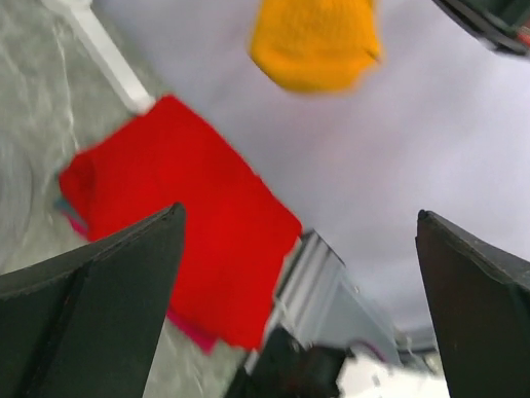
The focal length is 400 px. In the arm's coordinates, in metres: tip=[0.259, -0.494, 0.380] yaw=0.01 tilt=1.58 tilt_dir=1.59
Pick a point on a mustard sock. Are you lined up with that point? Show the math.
Mustard sock: pixel (313, 42)
Spot straight below the gripper: (3, 373)
Offset right in the picture ≈ -0.009 m (measured parallel to the ground, though from here the point appears right of the landing spot)
Offset up in the picture ≈ 0.090 m
Picture right, in the arm's axes = (cos(yaw), sin(yaw)) = (cos(0.01), sin(0.01)) = (1.000, 0.010)
Picture up, in the arm's axes = (-sin(yaw), cos(yaw)) = (-0.010, 1.000)
Move = offset right × picture right + offset up × picture up = -0.009 × (1.000, 0.010) + 0.090 × (-0.010, 1.000) = (-0.010, 0.090) m
Goal = tip + move = (0.259, -0.494) + (-0.010, 0.090) = (0.249, -0.404) m
Length of the move = √((-0.010)² + 0.090²) = 0.091 m
Lined up (within 0.02 m)? 0.091 ≥ 0.02, so no
